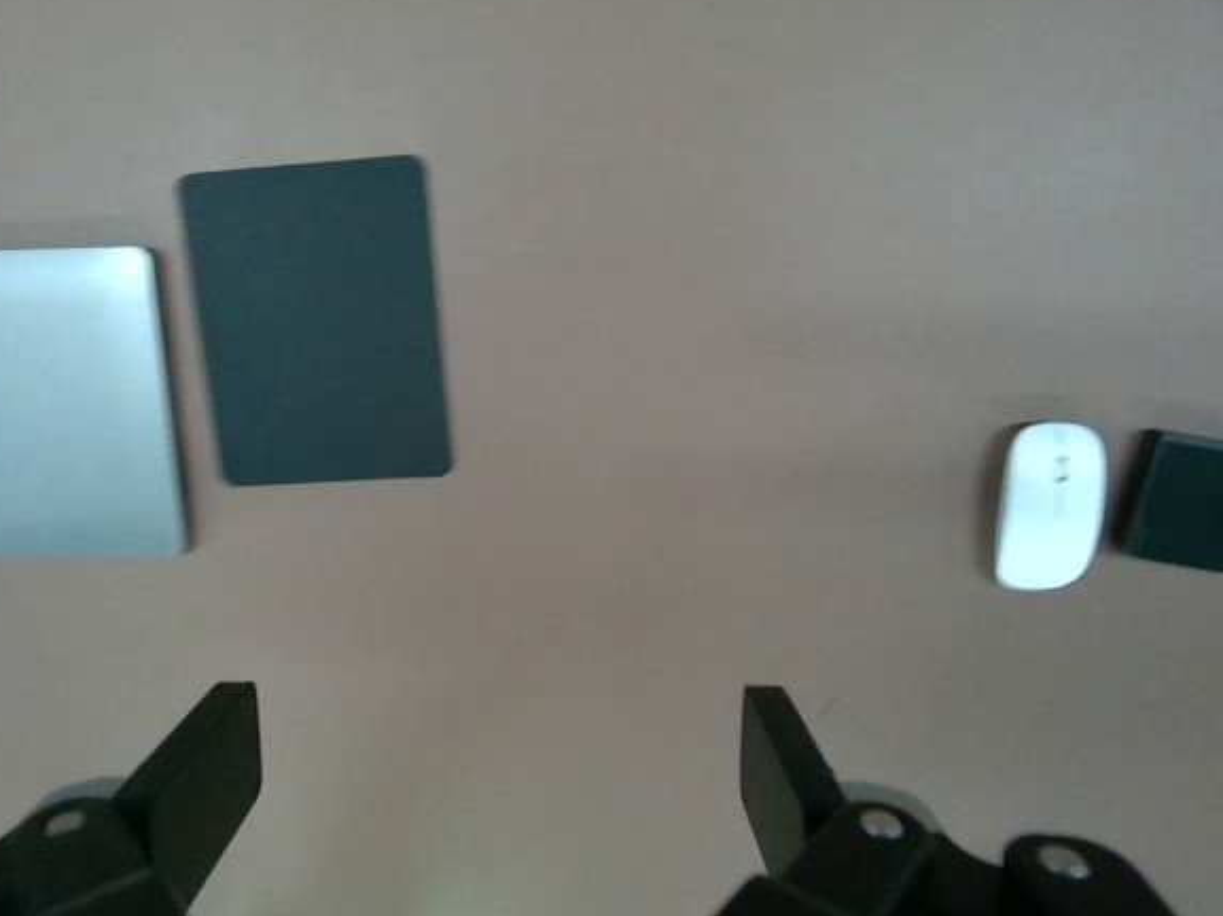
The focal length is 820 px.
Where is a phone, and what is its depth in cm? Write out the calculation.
Location: (1173, 499)
Edge pixels: (1165, 562), (1183, 436)
Apparent size = sqrt((1183 - 1165)**2 + (562 - 436)**2) = 127 px
Actual size ~ 8.4 cm
Depth = focal length * actual size / apparent size = 820 * 8.4 / 127 = 54.2 cm
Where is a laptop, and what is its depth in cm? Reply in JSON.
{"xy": [13, 403], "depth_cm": 55.1}
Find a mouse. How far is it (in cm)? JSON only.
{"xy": [1048, 503], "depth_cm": 51.6}
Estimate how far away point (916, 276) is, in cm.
51.3
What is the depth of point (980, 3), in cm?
47.9
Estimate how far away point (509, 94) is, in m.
0.504
